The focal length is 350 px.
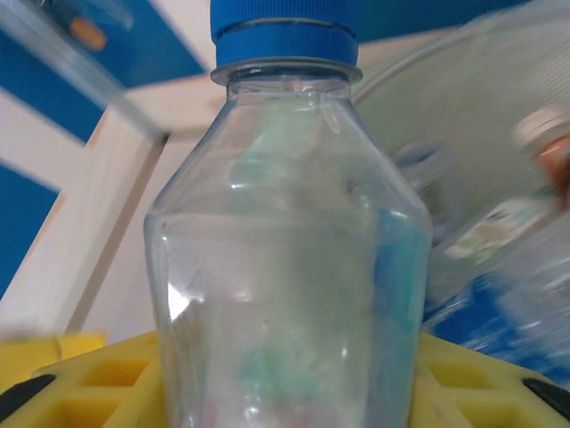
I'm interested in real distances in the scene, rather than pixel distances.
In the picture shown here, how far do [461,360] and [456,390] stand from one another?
0.012 meters

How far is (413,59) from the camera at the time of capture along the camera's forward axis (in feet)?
0.797

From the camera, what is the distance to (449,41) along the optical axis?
23.4 cm

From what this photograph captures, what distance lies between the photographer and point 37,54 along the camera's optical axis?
0.636 meters

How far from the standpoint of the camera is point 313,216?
0.204 ft

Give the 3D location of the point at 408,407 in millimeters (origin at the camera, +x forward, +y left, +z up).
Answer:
(64, -23, -36)

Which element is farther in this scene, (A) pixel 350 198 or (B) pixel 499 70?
(B) pixel 499 70

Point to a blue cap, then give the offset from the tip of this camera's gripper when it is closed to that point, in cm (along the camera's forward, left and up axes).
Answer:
(285,34), offset (-2.7, 0.1, 6.8)

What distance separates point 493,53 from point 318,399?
259 millimetres

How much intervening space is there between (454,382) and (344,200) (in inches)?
1.75

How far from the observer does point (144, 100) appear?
769 mm

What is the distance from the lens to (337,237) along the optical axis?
0.062 metres

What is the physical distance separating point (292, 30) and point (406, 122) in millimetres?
227

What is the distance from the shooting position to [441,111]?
26.7cm

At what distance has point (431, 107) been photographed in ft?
0.869

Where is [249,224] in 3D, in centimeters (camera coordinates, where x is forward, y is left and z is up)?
(6.2, 0.6, -0.2)

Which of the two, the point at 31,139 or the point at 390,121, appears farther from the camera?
the point at 31,139

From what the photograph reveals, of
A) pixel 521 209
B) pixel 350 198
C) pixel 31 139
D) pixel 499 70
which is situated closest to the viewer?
pixel 350 198
